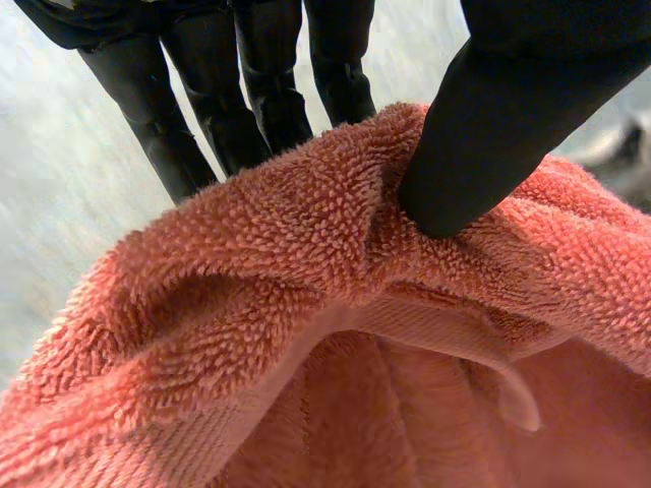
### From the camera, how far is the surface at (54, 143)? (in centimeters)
Close to 58.4 cm.

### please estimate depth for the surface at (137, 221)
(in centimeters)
It's about 60.9 cm away.

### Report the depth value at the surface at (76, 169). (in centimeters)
Its depth is about 59.0 cm.

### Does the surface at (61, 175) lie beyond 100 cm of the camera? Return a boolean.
False

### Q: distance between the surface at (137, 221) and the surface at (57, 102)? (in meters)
The distance is about 0.212 m.

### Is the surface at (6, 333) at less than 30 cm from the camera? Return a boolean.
False

